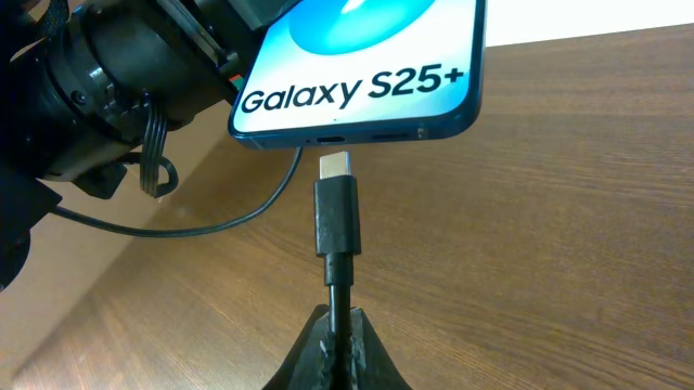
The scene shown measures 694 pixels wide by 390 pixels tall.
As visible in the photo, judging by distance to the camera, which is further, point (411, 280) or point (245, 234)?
point (245, 234)

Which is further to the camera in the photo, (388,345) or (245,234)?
(245,234)

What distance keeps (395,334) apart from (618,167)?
0.864ft

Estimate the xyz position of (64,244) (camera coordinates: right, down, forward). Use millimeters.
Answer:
(-495, 89, 618)

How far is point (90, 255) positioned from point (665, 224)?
82.3 centimetres

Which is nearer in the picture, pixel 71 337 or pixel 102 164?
pixel 102 164

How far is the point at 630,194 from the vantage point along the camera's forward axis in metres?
0.308

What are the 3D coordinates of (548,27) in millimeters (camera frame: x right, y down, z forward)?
(276, -225, 471)

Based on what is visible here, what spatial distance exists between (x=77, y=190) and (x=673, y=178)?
842mm

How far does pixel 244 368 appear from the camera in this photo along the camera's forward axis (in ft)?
1.266

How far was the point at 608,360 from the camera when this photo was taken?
246 mm

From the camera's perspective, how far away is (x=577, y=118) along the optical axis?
38.5cm

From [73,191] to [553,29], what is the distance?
81.9 cm

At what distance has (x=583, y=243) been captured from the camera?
302mm

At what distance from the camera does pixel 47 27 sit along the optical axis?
0.149m

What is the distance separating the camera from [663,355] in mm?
234

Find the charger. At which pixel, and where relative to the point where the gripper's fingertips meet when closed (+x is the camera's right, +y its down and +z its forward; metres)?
[335, 211], offset (-0.002, -0.030, -0.003)

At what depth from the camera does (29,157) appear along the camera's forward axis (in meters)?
0.155
